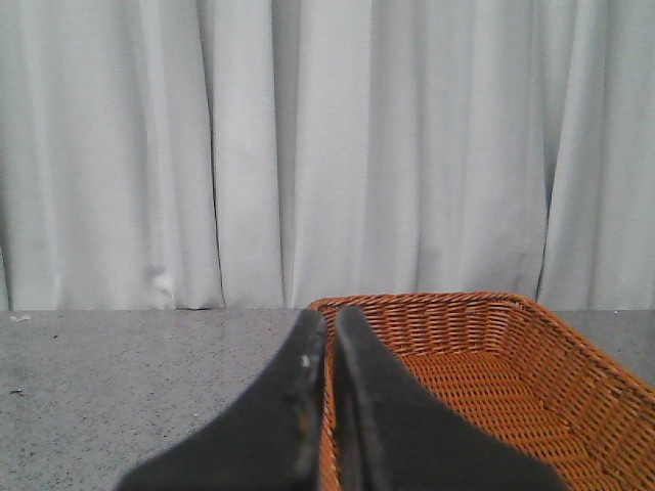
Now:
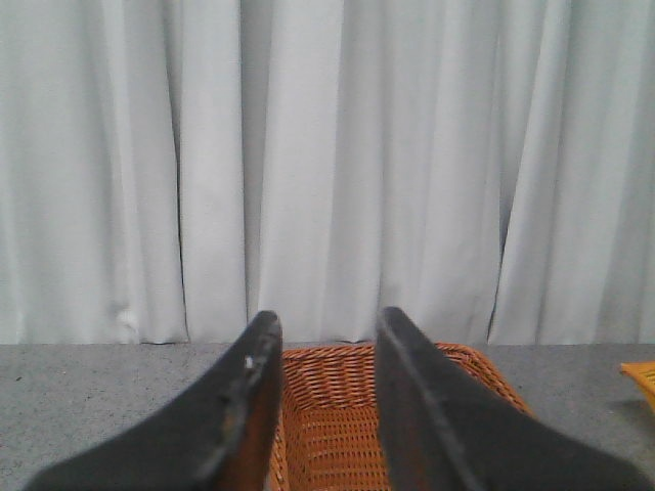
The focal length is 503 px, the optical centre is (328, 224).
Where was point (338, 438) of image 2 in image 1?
hidden
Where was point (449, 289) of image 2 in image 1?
[493, 248]
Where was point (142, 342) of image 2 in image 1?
[178, 307]
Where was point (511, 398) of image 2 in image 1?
[570, 335]
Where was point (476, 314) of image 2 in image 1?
[523, 275]
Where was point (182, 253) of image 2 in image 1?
[217, 213]
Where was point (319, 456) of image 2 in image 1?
hidden
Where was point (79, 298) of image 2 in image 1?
[115, 262]
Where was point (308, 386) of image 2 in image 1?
hidden
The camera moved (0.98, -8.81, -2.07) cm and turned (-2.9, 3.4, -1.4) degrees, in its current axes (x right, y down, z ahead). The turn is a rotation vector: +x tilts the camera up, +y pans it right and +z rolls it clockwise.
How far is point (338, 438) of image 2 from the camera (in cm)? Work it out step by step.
Same point in image 1: hidden, so can't triangulate
Depth by eye ≈ 50.7 cm
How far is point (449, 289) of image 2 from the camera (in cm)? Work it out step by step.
Same point in image 1: (493, 248)
Lens distortion: small
Without the rotation = (493, 248) rotated by (2.9, -3.4, 1.4) degrees = (460, 226)
Shift in y = 226 - 289 = -63 px
Pixels from centre = 226 - 224 = 2 px
Depth = (focal length × move down - pixels from centre × move ahead) / shift = (503 × (-8.81) - 2 × (-2.07)) / (-63) = (-4431.43 - (-4.14)) / (-63) = -4427.29 / (-63) = 70.3 cm
